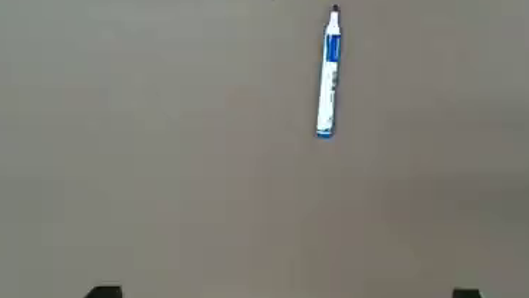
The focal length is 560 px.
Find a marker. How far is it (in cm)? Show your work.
Pixel: (332, 32)
Edge pixels: (324, 137), (335, 4)
Span in the image = sqrt((335 - 324)**2 + (137 - 4)**2) = 133 px
True span ~ 13.9 cm
Depth = focal length * true span / span in the image = 560 * 13.9 / 133 = 58.5 cm
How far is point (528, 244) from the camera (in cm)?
59.9
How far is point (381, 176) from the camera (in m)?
0.598
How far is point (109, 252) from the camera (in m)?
0.621
